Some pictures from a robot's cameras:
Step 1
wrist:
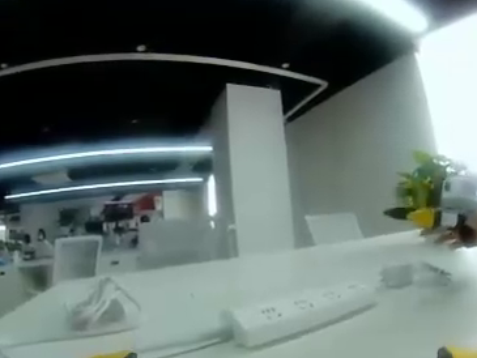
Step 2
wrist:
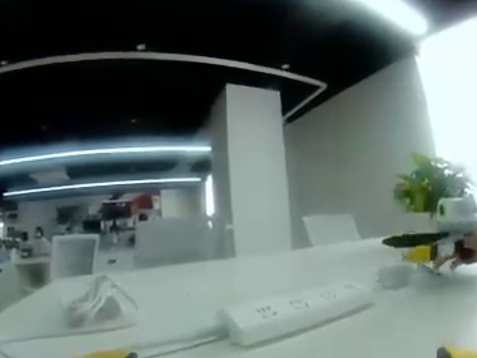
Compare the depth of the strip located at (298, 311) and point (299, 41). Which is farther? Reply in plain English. Of the strip located at (298, 311) and point (299, 41), the one sitting further away is point (299, 41).
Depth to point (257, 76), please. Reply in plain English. In this image, the depth of point (257, 76) is roughly 3.09 m.
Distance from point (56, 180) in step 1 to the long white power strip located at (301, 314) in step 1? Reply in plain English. distance from the long white power strip located at (301, 314) in step 1 to point (56, 180) in step 1 is roughly 5.27 m
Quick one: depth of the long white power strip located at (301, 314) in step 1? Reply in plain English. The long white power strip located at (301, 314) in step 1 sits 0.28 m from the camera.
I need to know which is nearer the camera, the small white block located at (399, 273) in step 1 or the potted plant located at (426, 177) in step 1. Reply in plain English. In the depth comparison of the small white block located at (399, 273) in step 1 and the potted plant located at (426, 177) in step 1, the closer one is the small white block.
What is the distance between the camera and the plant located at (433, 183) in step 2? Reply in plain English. The range from the camera to the plant located at (433, 183) in step 2 is 0.80 m.
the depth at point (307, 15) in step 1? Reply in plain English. Point (307, 15) in step 1 lies at roughly 2.15 m from the camera.
